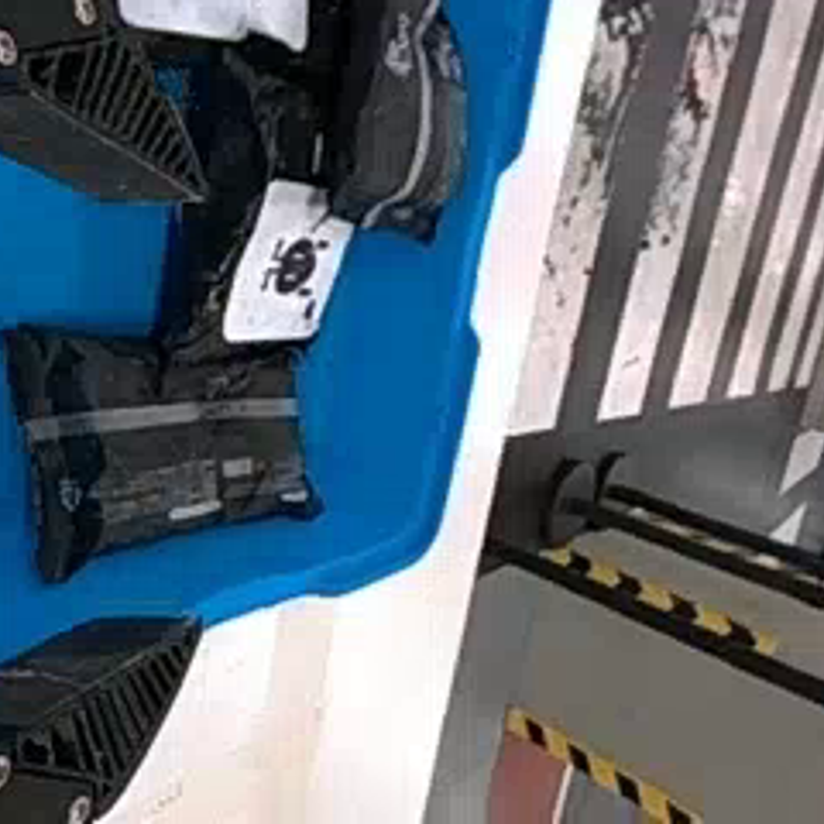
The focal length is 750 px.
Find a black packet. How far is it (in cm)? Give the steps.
Location: (163, 448)
Endpoints: (30, 456), (297, 413)
Size in the image = √((297 − 30)² + (456 − 413)²) = 270 px
Real size ≈ 10.6 cm
Distance from the camera = focal length × real size / size in the image = 750 × 10.6 / 270 = 29.4 cm
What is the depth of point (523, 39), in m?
0.331
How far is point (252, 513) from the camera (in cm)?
32.2
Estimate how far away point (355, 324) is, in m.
0.378
